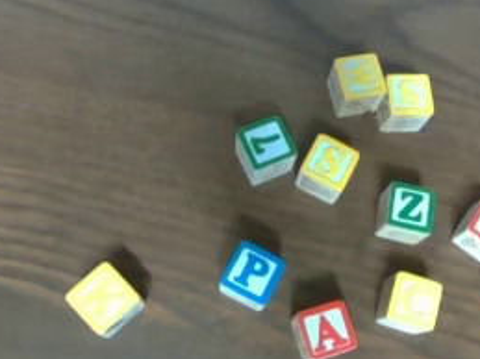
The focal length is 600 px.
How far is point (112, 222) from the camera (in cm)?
38.1
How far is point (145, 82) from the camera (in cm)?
41.2
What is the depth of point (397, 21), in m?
0.455
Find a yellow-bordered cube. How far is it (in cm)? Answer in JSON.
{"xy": [408, 304], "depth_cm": 36.2}
